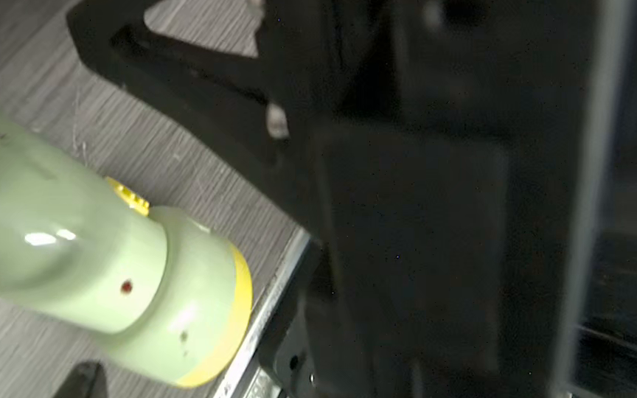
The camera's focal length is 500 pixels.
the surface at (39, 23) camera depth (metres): 0.127
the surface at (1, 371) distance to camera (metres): 0.138
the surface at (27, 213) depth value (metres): 0.099
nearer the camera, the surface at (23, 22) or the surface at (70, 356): surface at (23, 22)
